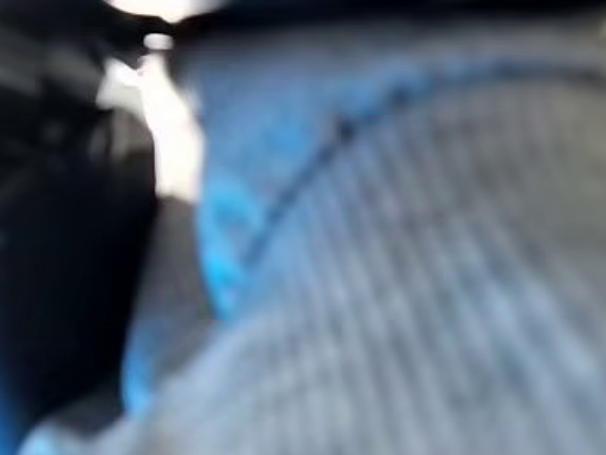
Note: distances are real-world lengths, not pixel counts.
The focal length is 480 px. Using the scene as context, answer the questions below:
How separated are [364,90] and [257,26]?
0.057ft

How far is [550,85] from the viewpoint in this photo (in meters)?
0.068

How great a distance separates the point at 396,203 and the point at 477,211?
11 mm

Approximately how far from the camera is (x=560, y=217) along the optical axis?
0.208 ft

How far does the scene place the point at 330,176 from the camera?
0.069 metres

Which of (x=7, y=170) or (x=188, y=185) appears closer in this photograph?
(x=7, y=170)

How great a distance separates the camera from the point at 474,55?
0.060 meters

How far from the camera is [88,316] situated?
67 mm

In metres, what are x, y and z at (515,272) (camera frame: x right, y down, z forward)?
(0.027, 0.006, 0.060)

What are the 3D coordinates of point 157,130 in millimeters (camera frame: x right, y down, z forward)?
(-21, -14, 72)

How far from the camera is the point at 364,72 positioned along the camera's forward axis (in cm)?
5.9

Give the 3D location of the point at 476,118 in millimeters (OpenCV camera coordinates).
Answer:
(23, -14, 61)

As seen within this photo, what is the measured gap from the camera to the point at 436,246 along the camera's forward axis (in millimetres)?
65

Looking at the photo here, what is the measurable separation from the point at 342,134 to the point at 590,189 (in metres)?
0.036

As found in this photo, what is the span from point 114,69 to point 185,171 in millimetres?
18

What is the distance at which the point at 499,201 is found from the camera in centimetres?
6.4

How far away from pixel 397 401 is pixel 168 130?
0.187 ft

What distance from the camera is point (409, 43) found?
59mm

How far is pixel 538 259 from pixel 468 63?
0.027 metres
